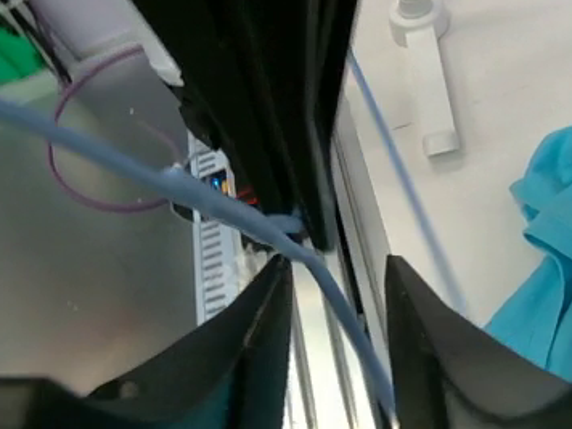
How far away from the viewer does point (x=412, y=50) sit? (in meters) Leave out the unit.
0.591

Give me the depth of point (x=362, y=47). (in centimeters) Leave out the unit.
65.0

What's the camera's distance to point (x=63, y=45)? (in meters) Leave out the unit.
0.815

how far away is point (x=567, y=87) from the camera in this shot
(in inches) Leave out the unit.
20.5

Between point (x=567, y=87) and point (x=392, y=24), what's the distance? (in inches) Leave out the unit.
7.3

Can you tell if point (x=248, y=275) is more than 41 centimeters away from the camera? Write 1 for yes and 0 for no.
1

